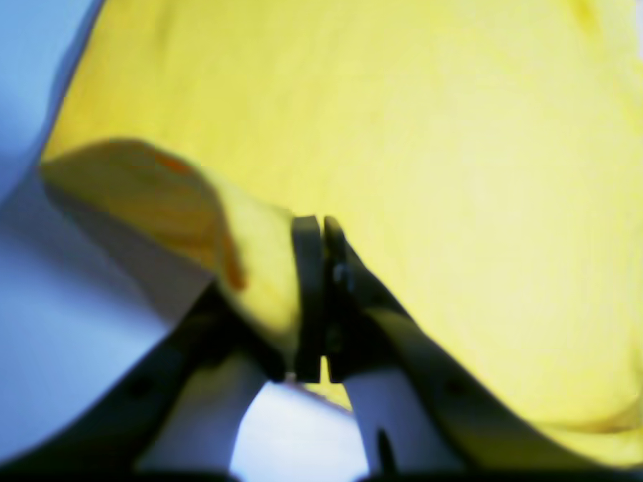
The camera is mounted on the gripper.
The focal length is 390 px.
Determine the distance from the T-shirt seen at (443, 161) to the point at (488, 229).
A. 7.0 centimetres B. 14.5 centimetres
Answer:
A. 7.0 centimetres
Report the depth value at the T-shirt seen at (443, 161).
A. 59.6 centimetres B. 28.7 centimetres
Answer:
B. 28.7 centimetres
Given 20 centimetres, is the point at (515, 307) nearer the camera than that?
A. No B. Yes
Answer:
A. No
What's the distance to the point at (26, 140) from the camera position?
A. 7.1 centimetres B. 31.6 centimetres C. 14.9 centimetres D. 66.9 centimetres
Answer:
C. 14.9 centimetres
